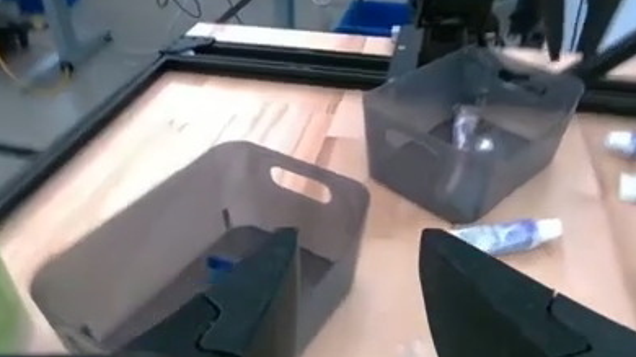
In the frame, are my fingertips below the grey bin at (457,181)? Yes
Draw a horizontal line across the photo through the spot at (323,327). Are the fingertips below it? No
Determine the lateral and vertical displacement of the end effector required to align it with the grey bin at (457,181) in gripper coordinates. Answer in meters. Right: 0.109 meters; down: 0.109 meters
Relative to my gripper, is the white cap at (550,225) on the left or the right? Right
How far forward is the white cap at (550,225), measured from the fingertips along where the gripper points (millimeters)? 295 millimeters
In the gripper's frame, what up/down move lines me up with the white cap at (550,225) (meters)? Down: 0.140 meters
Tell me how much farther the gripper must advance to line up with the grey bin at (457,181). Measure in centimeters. 31.5 centimeters
